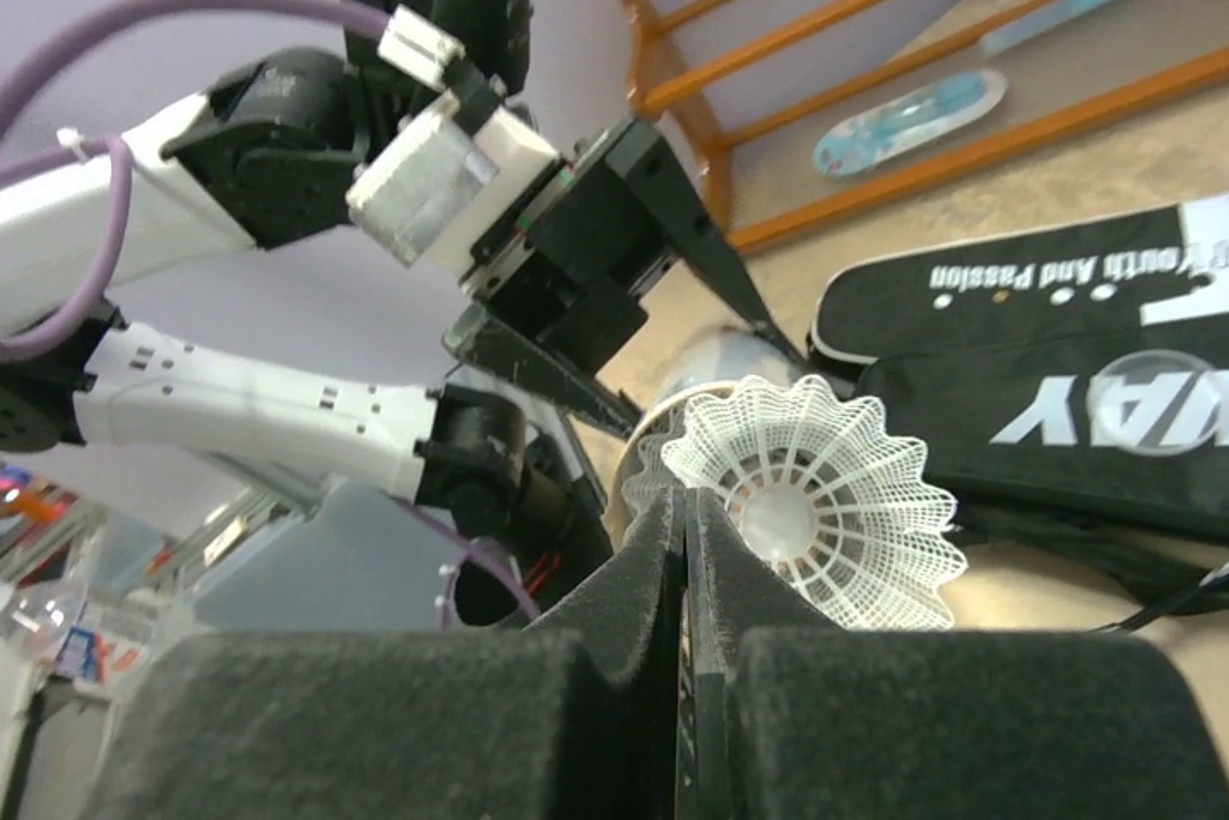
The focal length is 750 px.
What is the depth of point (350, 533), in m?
0.755
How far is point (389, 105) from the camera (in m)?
0.311
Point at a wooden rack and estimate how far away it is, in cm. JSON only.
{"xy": [666, 84], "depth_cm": 60.6}
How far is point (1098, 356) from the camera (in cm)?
44.0
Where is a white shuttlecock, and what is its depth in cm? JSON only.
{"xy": [837, 514], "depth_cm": 17.6}
